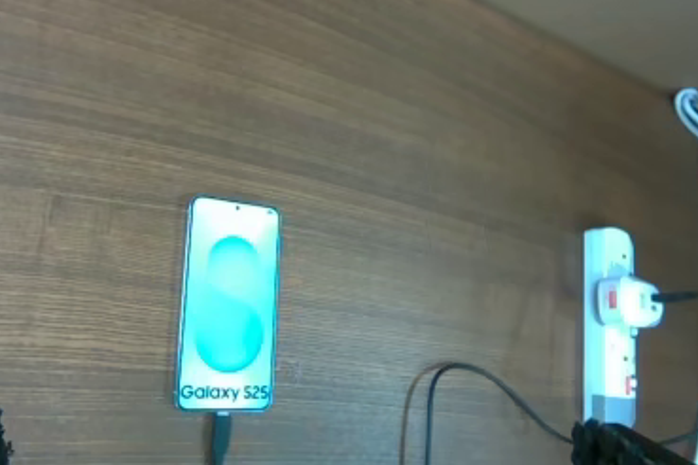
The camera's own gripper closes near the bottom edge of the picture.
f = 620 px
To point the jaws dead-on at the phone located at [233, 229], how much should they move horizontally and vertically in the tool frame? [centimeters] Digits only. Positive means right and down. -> [-5.0, 11.9]
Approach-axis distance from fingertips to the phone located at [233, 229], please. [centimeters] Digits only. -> 32.3
